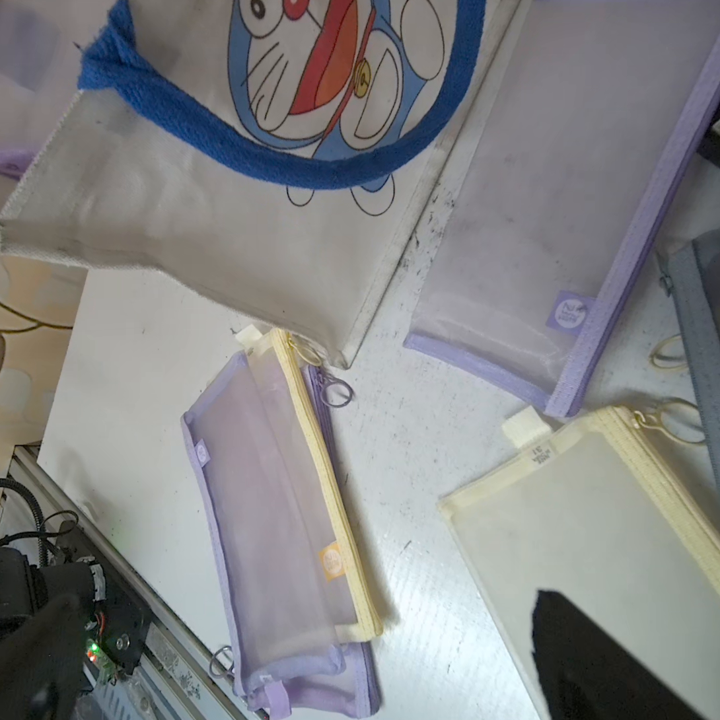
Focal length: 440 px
### How far ahead of your fingertips is the canvas bag at (176, 208), counting only the way the gripper faces? No need to be exact. Don't use digits.
sixteen centimetres

### What would it take, sideways and vertically, for the arm to point at the canvas bag at (176, 208)? No need to be exact. Don't use digits.
left by six centimetres, up by six centimetres

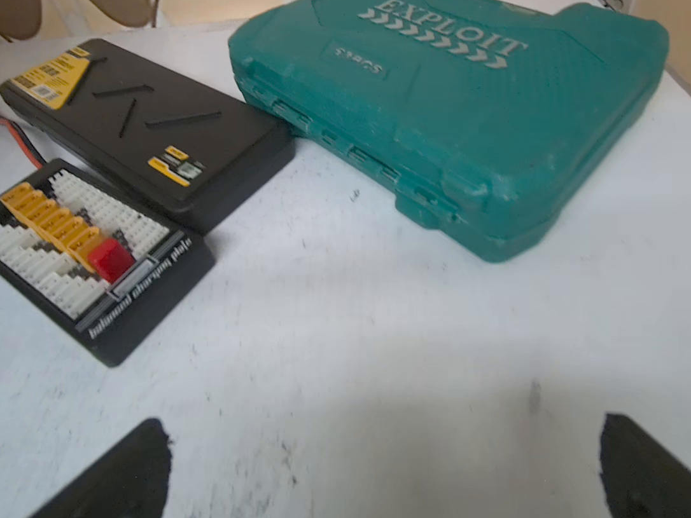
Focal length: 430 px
### How far ahead of your fingertips is the green tool case at (448, 91), counting only the way the gripper faces? No need to be exact. Don't use digits.
seventeen centimetres

### What would it take, sideways and vertically, for the arm to point at the green tool case at (448, 91)? No need to be exact. Don't use digits.
right by four centimetres, up by three centimetres

